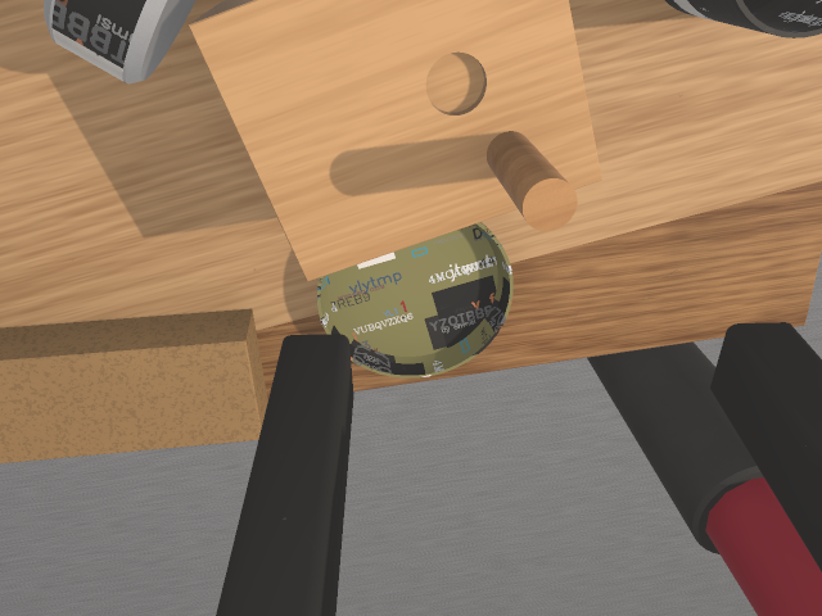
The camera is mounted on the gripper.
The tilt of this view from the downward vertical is 30°.
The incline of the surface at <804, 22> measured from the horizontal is 90°.
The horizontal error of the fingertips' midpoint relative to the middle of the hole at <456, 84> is 2 cm.
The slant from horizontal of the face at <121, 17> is 18°.
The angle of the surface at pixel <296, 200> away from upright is 90°.
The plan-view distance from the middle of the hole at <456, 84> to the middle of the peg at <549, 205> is 3 cm.
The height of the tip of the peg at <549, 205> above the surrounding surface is 6 cm.
